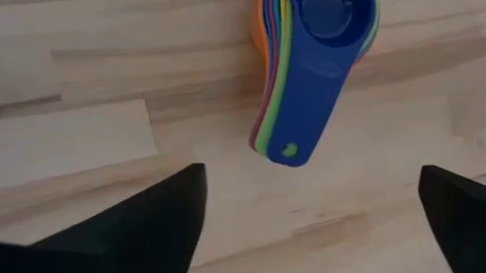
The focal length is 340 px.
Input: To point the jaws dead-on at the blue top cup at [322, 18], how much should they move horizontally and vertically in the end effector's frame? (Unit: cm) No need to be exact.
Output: Right 1 cm; up 4 cm.
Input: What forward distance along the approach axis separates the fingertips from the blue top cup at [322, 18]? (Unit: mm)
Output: Approximately 127 mm.
